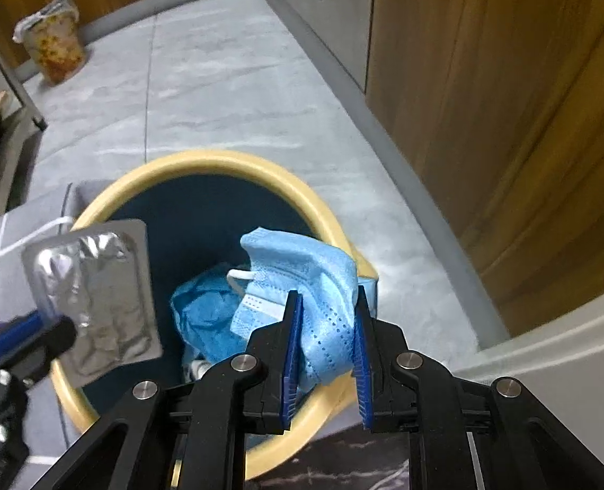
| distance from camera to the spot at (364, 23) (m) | 0.397 |
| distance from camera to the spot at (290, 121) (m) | 0.648 |
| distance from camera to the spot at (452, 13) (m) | 0.229 |
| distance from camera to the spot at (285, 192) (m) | 0.247 |
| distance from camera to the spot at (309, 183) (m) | 0.572 |
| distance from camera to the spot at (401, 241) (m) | 0.510 |
